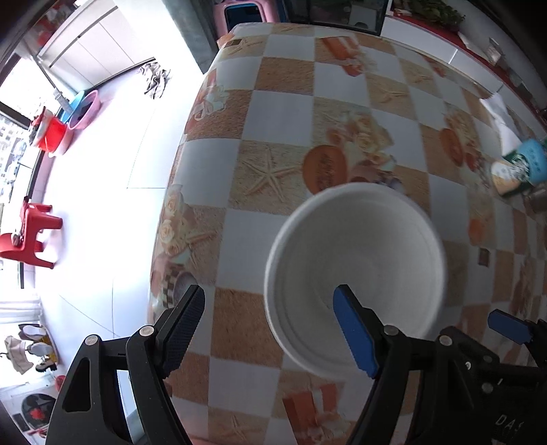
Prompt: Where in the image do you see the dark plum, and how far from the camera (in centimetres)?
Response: Not in the image

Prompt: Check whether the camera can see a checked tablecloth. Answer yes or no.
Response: Yes

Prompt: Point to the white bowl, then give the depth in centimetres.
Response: (x=359, y=260), 16 cm

